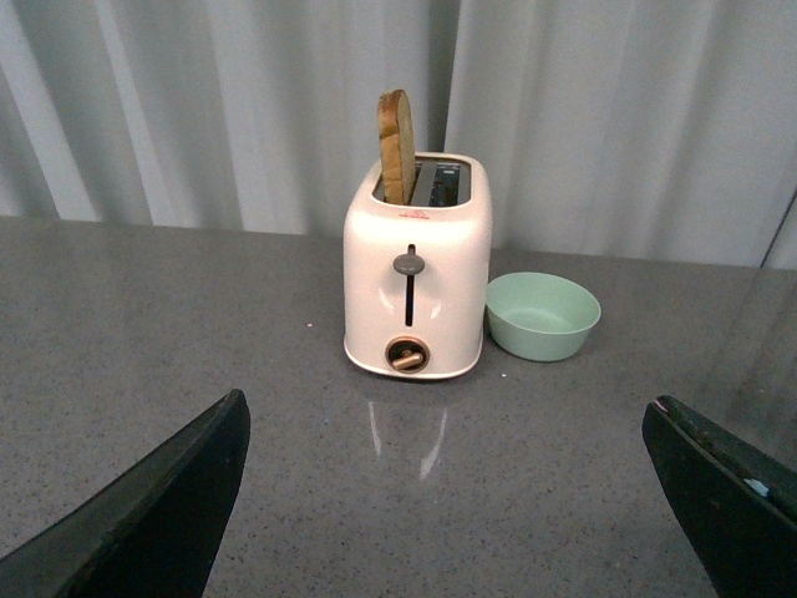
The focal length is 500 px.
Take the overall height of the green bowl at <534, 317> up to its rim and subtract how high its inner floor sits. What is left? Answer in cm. 4.2 centimetres.
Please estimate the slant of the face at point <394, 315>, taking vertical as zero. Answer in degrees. 2°.
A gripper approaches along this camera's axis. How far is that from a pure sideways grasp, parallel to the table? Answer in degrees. 30°.
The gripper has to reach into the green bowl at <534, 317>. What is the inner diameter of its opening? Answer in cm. 12.1 centimetres.
